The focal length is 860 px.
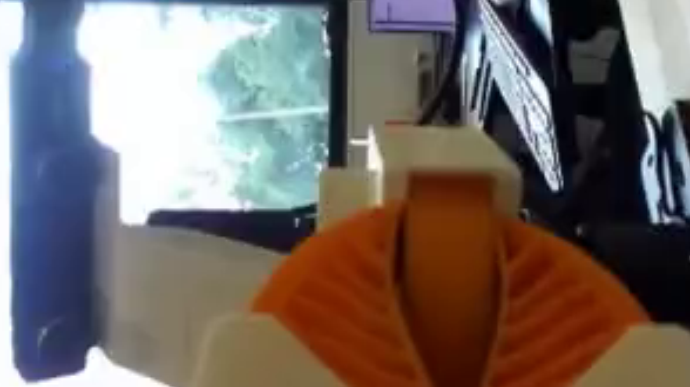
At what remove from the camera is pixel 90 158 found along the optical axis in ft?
1.051

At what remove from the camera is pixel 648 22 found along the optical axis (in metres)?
0.518

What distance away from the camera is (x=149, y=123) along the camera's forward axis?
274.3 centimetres

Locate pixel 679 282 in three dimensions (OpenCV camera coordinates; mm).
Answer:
(159, 43, 395)

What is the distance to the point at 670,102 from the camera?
0.481 meters

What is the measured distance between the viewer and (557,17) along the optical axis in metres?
0.698

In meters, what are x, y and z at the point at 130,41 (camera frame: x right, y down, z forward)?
(-0.677, -0.487, 2.823)

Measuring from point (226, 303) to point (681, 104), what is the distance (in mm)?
274

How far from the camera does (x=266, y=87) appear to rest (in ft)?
9.035

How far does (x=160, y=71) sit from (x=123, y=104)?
15.5cm

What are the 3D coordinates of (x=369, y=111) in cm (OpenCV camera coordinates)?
(6.9, -22.2, 232.4)

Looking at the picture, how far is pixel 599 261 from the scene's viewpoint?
0.402 meters

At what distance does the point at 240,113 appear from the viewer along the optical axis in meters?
2.733

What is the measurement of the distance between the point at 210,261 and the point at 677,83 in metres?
0.299

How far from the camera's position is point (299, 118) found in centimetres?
271.6
